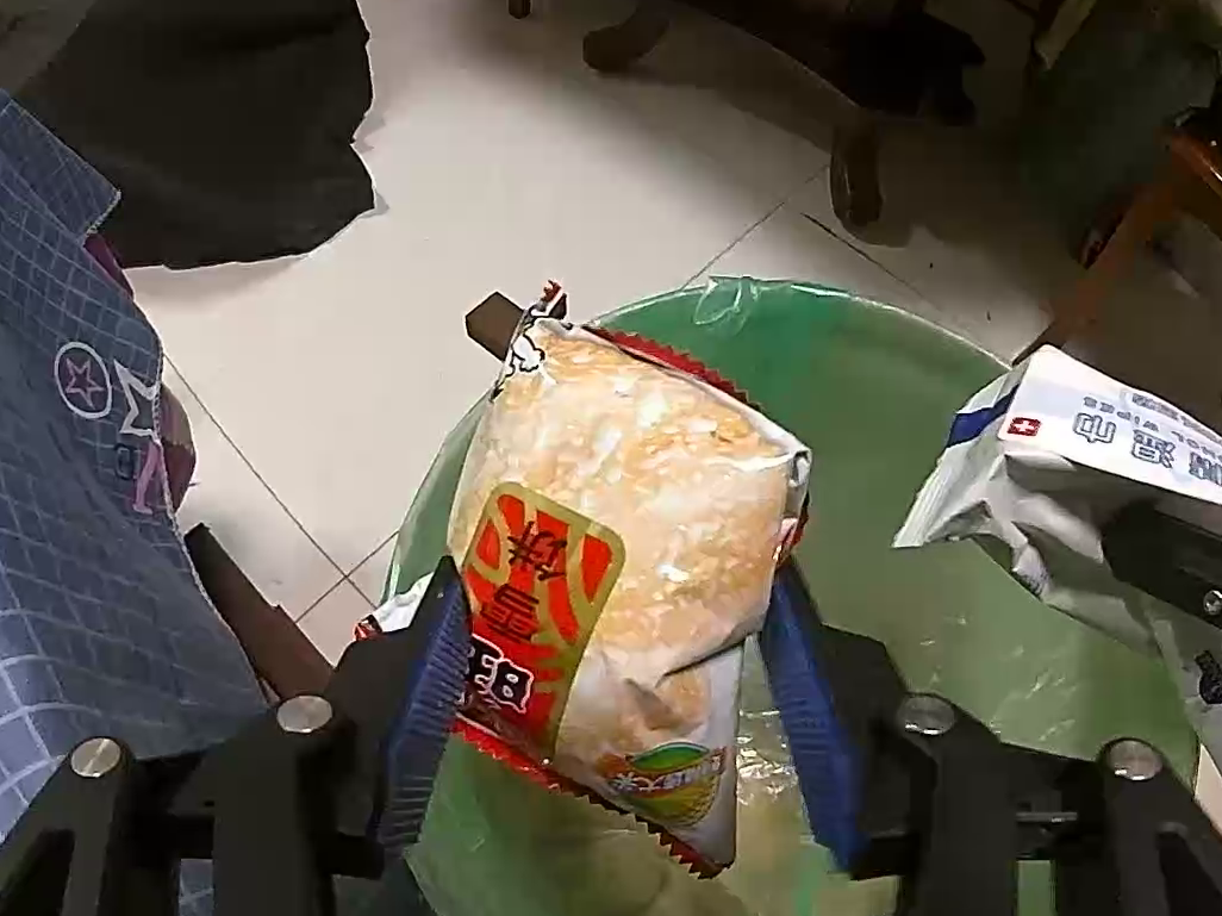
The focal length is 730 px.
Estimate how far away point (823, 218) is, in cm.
101.4
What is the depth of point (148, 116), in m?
0.757
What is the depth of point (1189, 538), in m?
0.107
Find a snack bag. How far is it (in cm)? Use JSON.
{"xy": [622, 517], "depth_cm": 9.9}
